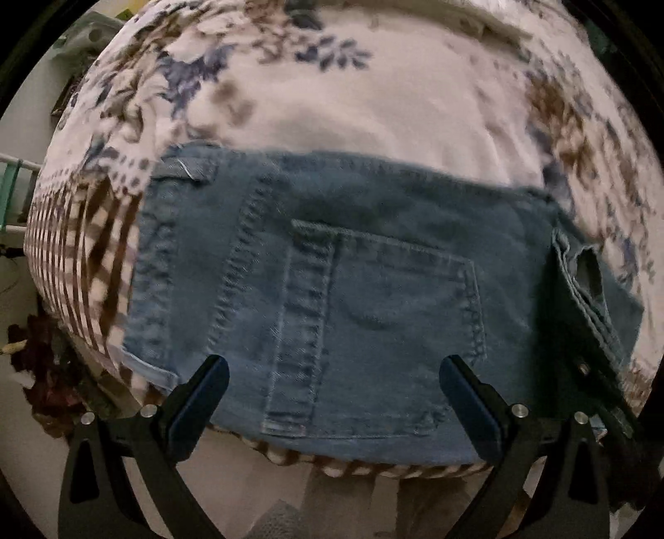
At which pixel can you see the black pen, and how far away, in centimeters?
I can't answer that: there isn't a black pen in the photo.
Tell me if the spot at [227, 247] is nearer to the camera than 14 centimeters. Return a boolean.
False
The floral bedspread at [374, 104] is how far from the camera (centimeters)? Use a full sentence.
By my estimate, the floral bedspread at [374, 104] is 23.2 centimeters from the camera.
